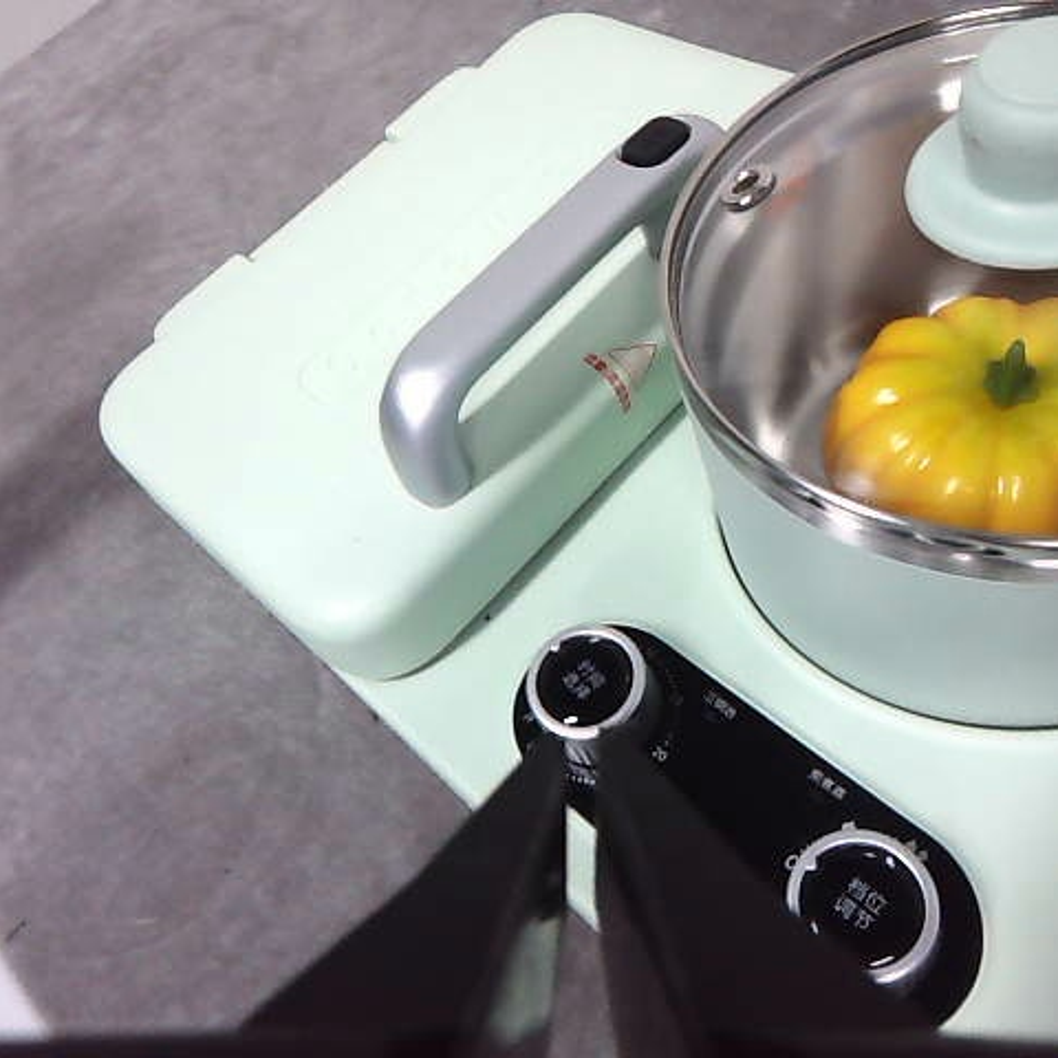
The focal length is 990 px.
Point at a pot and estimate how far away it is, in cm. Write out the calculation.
Position in the image: (796, 252)
Opposite edges: (823, 65), (823, 666)
Apparent size = 666 - 65 = 601 px
Physical size ≈ 15.3 cm
Depth = focal length · physical size / apparent size = 990 · 15.3 / 601 = 25.2 cm
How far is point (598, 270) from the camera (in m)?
0.312
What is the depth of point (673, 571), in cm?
29.7
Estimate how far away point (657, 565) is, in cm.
29.9
